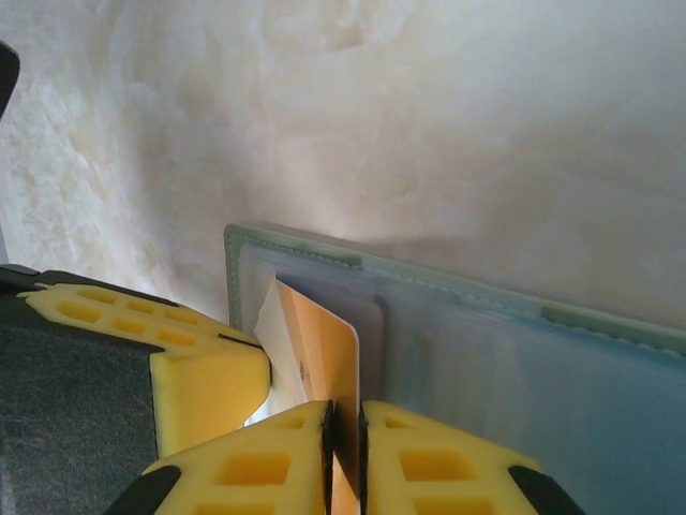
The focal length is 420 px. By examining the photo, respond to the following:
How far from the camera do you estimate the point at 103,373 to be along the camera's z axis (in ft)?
0.30

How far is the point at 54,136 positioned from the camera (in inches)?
10.04

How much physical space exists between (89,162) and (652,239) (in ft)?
0.81

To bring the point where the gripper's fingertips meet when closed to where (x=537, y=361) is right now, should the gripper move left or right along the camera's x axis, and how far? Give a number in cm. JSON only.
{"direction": "right", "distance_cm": 3.4}

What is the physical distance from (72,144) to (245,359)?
196 mm

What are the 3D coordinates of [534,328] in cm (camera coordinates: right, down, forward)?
(3.4, 1.2, 7.4)

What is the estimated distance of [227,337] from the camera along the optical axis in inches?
5.02

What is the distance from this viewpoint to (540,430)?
3.01 inches

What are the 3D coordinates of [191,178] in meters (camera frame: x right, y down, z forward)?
(-0.056, -0.031, 0.154)

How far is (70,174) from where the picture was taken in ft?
0.82

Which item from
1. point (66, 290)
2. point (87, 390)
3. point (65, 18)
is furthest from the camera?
point (65, 18)

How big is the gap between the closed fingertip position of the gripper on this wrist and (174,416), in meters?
0.04

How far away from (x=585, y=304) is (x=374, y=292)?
4.3 centimetres

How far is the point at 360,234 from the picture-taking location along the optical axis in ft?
0.34

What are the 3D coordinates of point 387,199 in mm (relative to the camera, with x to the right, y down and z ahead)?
(10, -14, 97)

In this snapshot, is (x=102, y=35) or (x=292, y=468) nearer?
(x=292, y=468)

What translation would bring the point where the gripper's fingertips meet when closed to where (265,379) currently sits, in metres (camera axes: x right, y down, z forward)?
(-0.024, 0.000, 0.033)

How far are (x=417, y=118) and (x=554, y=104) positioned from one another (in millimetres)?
27

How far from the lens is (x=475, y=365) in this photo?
0.08m

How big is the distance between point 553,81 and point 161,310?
11.8 centimetres

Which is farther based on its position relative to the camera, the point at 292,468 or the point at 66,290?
the point at 66,290

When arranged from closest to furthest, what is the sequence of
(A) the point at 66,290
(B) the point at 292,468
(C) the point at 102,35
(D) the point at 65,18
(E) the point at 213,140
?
1. (B) the point at 292,468
2. (A) the point at 66,290
3. (E) the point at 213,140
4. (C) the point at 102,35
5. (D) the point at 65,18

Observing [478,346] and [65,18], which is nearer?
[478,346]

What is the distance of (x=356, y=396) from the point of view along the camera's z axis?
0.08 m

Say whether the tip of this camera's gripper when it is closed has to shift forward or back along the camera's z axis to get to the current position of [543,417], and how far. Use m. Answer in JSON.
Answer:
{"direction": "back", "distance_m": 0.018}

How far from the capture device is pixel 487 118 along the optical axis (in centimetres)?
7.7

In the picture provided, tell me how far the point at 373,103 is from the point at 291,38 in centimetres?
3.2
